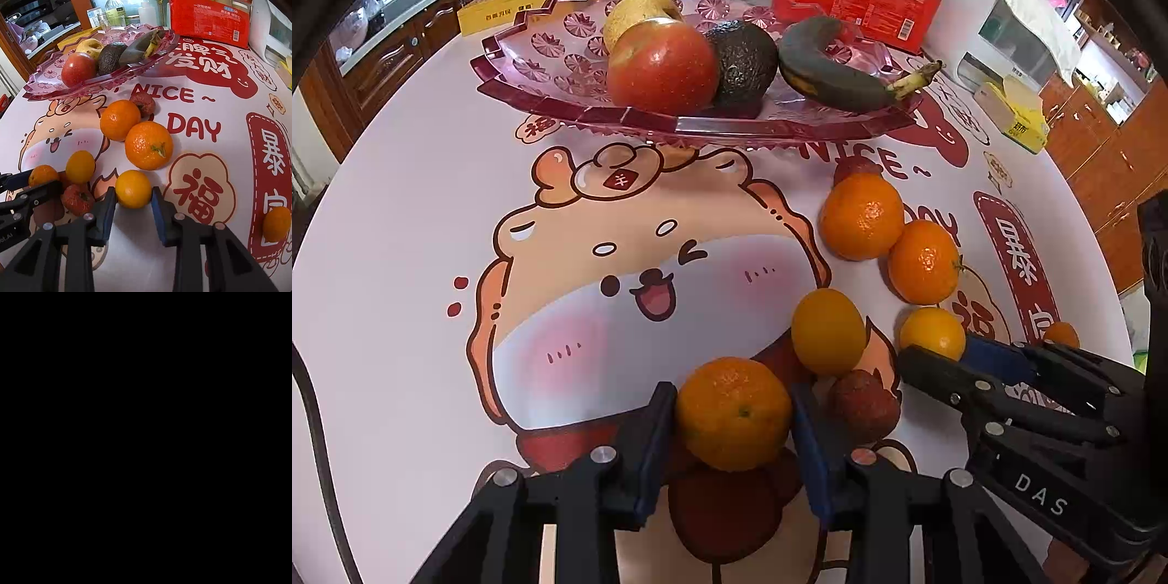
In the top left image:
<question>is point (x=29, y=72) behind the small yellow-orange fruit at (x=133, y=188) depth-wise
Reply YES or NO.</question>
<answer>YES</answer>
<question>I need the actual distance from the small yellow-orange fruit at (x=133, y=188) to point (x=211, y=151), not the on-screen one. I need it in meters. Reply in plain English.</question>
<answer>distance from the small yellow-orange fruit at (x=133, y=188) to point (x=211, y=151) is roughly 0.096 m</answer>
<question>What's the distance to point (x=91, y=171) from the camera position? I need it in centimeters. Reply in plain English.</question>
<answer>From the viewpoint of this photo, point (x=91, y=171) is 12.7 cm away.</answer>
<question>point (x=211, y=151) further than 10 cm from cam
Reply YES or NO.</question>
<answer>YES</answer>
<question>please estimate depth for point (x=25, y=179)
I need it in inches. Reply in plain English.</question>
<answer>The distance between the lens and point (x=25, y=179) is 4.5 in.</answer>
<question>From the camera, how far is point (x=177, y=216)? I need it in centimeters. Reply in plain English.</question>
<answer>Point (x=177, y=216) appears at a camera distance of 7.9 cm.</answer>
